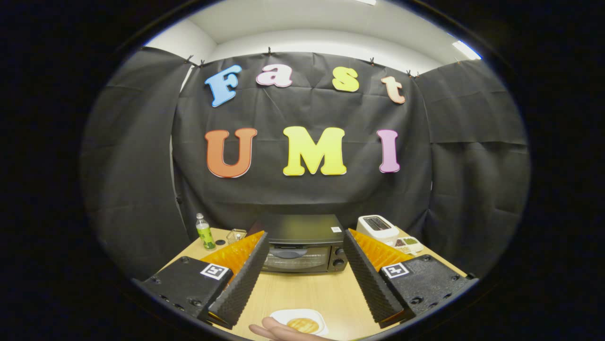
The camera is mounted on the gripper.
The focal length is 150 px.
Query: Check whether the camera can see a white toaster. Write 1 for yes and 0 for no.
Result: 1
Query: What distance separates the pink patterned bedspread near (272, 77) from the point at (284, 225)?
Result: I don't see any pink patterned bedspread in this image.
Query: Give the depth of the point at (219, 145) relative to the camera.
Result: 756 millimetres
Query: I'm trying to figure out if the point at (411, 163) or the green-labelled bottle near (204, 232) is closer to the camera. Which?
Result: The green-labelled bottle near (204, 232)
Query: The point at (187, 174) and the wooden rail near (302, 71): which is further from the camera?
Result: I can't tell, because I don't see any wooden rail.
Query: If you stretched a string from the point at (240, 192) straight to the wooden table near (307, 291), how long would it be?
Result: 629 millimetres
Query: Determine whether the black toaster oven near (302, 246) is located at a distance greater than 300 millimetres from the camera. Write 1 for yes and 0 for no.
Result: 1
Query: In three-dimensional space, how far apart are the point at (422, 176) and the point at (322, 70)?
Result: 1118 millimetres
